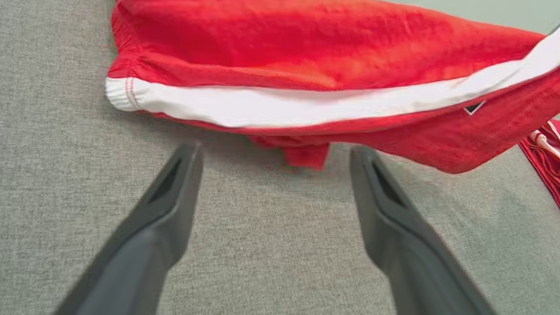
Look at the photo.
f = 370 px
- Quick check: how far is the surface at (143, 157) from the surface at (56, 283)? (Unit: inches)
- ~3.1in
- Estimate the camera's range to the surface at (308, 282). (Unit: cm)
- 21.9cm, roughly.
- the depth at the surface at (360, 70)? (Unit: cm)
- 22.2cm, roughly.
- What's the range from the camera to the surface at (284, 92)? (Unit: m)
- Maybe 0.222m.
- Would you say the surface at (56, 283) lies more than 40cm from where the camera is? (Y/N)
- N
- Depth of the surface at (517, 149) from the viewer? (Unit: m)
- I'd say 0.422m.
